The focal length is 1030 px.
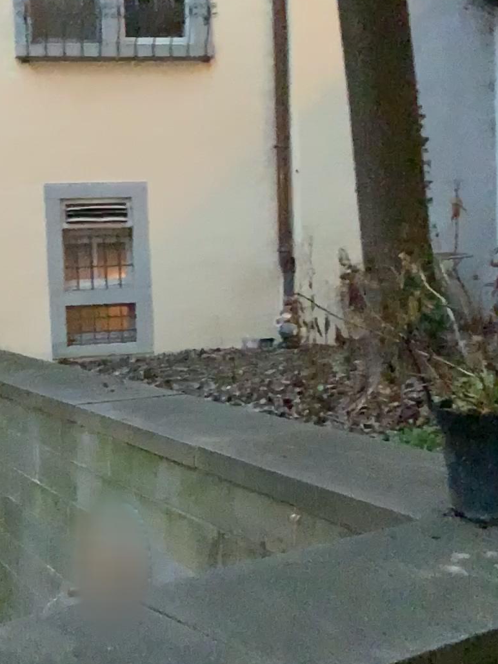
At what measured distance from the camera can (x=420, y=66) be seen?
4705 mm

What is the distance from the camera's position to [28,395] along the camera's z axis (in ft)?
13.8

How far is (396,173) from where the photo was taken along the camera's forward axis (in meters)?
4.83

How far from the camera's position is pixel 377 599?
5.33 feet

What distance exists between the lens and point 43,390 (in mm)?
4137

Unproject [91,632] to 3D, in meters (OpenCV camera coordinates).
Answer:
(-0.23, 0.43, 1.46)

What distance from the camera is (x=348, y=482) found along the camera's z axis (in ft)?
8.15

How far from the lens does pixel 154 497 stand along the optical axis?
3.23 meters

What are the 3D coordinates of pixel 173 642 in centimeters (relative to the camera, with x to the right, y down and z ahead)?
(-10, 43, 143)

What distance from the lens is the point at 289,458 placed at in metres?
2.73

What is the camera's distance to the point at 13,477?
14.3 feet
